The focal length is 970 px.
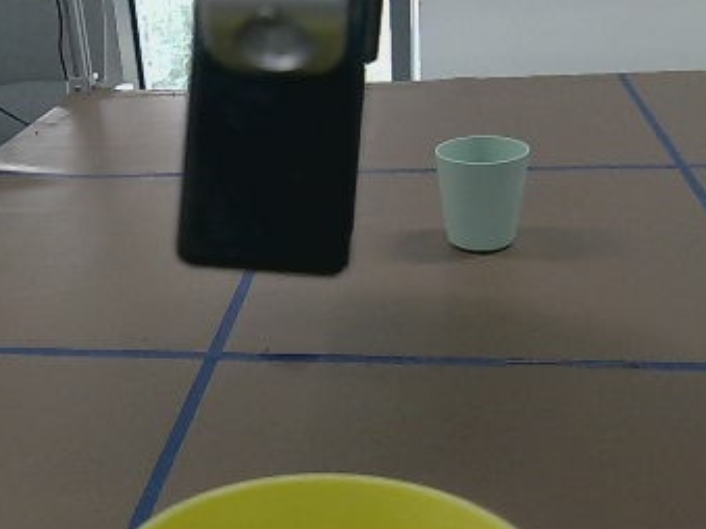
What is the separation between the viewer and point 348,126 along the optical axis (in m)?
0.12

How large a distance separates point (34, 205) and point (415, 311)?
0.46 meters

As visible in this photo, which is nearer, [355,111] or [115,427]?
[355,111]

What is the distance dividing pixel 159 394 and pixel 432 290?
242mm

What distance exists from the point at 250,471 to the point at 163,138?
2.279 ft

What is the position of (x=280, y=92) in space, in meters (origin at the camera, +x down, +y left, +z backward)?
(-0.020, 0.009, -0.114)

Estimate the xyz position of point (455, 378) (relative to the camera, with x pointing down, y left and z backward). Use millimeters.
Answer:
(75, -67, -651)

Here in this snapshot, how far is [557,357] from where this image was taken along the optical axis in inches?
26.53

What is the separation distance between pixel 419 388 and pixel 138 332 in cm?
22.2

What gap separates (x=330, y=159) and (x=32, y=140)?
1.15 meters

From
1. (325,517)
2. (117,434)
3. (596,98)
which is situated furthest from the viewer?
(596,98)

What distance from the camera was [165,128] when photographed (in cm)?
121.1

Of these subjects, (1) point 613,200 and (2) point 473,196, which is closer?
(2) point 473,196

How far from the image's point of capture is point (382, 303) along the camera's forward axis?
75.5 centimetres

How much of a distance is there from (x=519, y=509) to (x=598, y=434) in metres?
0.09

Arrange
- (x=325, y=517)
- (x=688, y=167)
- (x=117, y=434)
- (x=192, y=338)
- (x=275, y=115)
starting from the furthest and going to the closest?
1. (x=688, y=167)
2. (x=192, y=338)
3. (x=117, y=434)
4. (x=325, y=517)
5. (x=275, y=115)

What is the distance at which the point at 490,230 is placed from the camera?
82.5cm

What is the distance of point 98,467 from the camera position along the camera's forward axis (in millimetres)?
568

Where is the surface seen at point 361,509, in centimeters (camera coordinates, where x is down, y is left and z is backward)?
(4.0, -0.1, -15.9)

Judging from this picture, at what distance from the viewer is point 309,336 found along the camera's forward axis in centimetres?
70.9

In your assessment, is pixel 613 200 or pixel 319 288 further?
pixel 613 200

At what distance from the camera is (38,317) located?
74.7cm

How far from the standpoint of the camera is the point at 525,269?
0.80m
